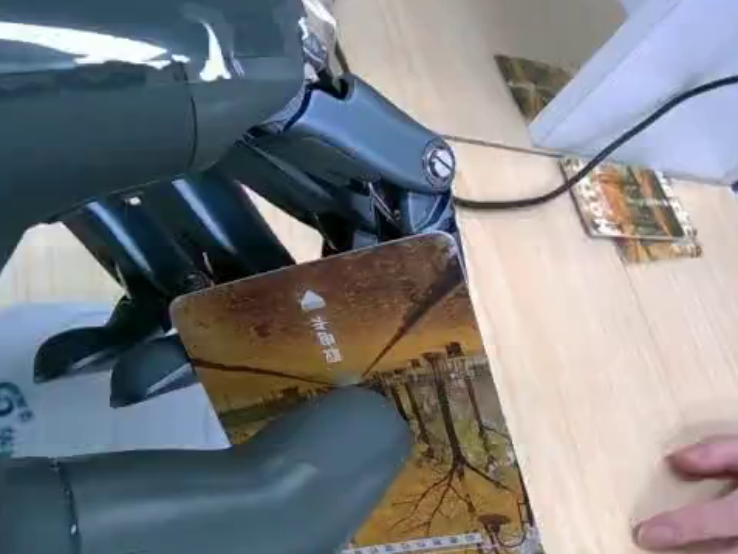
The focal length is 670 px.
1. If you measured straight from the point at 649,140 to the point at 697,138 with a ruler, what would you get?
0.035 m
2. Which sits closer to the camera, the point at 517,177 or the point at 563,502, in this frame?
the point at 563,502
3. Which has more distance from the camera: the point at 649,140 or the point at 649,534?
the point at 649,140
